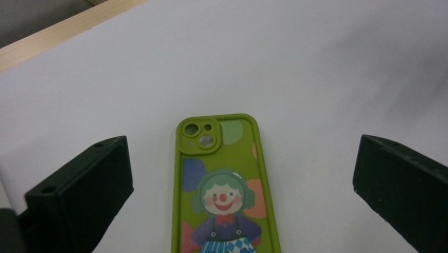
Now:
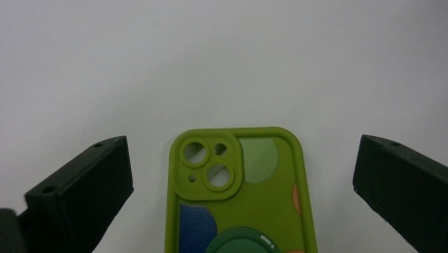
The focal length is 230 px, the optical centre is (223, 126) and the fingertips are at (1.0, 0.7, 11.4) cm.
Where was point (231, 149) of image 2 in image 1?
[214, 126]
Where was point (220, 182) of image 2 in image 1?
[207, 144]
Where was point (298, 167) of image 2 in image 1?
[255, 134]
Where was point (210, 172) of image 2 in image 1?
[201, 140]
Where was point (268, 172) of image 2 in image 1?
[237, 138]
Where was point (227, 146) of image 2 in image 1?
[212, 125]
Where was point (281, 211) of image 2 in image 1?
[246, 159]
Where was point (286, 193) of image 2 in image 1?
[248, 149]
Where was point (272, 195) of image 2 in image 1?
[240, 150]
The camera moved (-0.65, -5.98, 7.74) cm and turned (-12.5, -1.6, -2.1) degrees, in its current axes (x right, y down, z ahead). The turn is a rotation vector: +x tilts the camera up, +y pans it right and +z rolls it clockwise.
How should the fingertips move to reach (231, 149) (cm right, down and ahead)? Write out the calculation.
Match in image 1: (214, 126)
Lens distortion: small
Corrected for the turn = (214, 126) rotated by (12.5, 1.6, 2.1) degrees = (221, 75)
Parallax in y = 75 - 149 = -74 px
Pixels from centre = 75 - 126 = -51 px
Depth = (focal length * move down - pixels from centre * move ahead) / parallax = (230 * (-5.98) - (-51) * 7.74) / (-74) = (-1375.4 - (-394.74)) / (-74) = -980.66 / (-74) = 13.3 cm
Right of the camera = (x - centre x) * depth / focal length = (231 - 223) * 13.3 / 230 = 0.5 cm
Down from the camera = (y - centre y) * depth / focal length = (149 - 126) * 13.3 / 230 = 1.3 cm
From the fingertips = (right, down, depth) - fingertips = (0.5, 1.3, 13.3) - (1.0, 0.7, 11.4) = (-0.5, 0.6, 1.9) cm
Would closing now pinch that exact spot? no
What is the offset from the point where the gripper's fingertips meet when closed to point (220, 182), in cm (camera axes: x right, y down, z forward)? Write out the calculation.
Match in image 1: (207, 144)
Lens distortion: small
Corrected for the turn = (207, 144) rotated by (12.5, 1.6, 2.1) degrees = (214, 93)
Parallax in y = 93 - 182 = -89 px
Pixels from centre = 93 - 126 = -33 px
Depth = (focal length * move down - pixels from centre * move ahead) / parallax = (230 * (-5.98) - (-33) * 7.74) / (-89) = (-1375.4 - (-255.42)) / (-89) = -1119.98 / (-89) = 12.6 cm
Right of the camera = (x - centre x) * depth / focal length = (220 - 223) * 12.6 / 230 = -0.2 cm
Down from the camera = (y - centre y) * depth / focal length = (182 - 126) * 12.6 / 230 = 3.1 cm
From the fingertips = (right, down, depth) - fingertips = (-0.2, 3.1, 12.6) - (1.0, 0.7, 11.4) = (-1.2, 2.4, 1.2) cm
Would closing now pinch that exact spot? no
